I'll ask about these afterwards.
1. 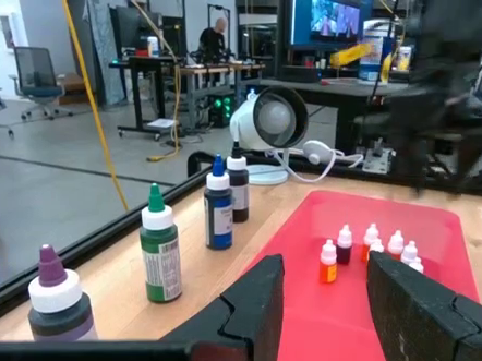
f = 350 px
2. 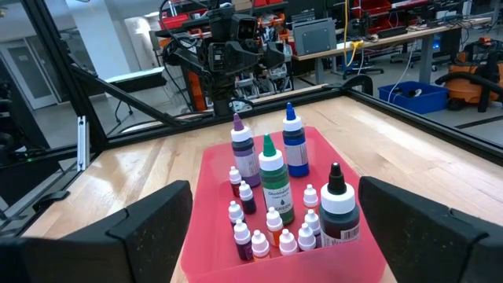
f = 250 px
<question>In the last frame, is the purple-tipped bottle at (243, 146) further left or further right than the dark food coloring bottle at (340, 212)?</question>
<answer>left</answer>
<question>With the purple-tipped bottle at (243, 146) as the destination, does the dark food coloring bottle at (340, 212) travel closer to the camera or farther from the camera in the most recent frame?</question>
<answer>farther</answer>
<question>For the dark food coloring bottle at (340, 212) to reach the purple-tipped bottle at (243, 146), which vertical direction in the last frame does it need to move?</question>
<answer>up</answer>
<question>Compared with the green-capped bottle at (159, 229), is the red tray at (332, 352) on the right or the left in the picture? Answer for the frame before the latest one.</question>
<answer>right</answer>
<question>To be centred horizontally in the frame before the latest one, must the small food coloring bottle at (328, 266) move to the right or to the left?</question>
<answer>left</answer>
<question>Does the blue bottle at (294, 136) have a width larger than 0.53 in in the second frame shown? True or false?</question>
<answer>True.</answer>
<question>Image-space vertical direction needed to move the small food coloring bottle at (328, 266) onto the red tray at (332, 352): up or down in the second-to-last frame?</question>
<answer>down</answer>
